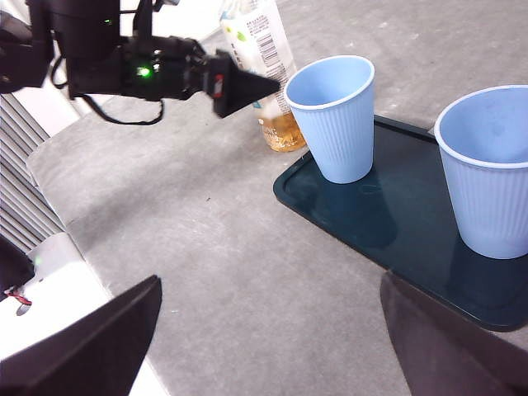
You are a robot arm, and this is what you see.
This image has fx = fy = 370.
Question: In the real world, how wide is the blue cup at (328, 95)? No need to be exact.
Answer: Width-wise, the blue cup at (328, 95) comes in at 7 centimeters.

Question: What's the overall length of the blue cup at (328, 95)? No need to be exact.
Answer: Measured end to end, the blue cup at (328, 95) is approximately 12 centimeters.

